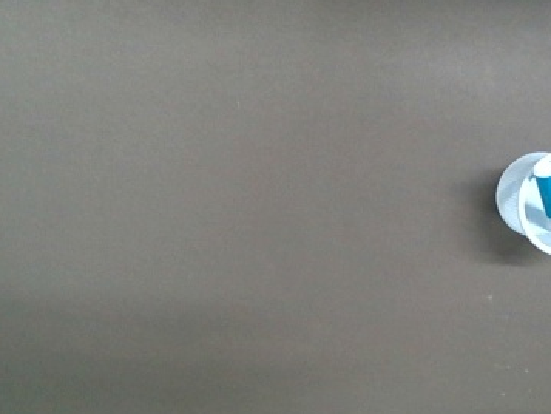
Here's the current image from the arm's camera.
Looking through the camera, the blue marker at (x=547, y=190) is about 18.8 in away.
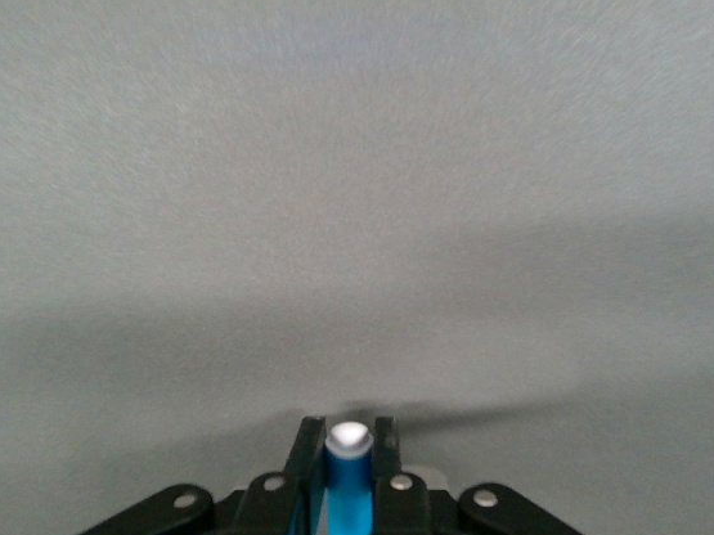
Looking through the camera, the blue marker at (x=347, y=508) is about 5.9 in away.
